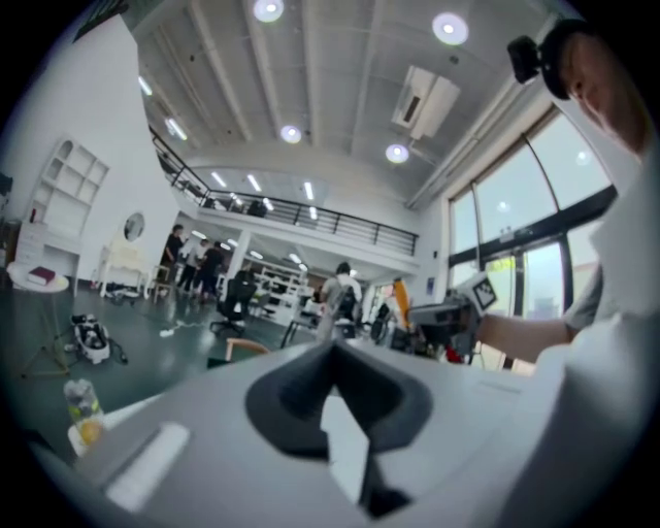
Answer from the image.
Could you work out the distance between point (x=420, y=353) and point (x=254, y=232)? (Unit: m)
5.226 meters.

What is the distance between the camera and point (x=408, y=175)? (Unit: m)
4.633 meters.

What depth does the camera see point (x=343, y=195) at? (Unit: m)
4.794 meters.

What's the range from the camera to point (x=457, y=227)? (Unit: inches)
127.0 inches.

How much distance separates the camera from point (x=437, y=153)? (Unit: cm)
332.3 centimeters.

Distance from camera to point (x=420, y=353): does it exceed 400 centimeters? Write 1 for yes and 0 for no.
0

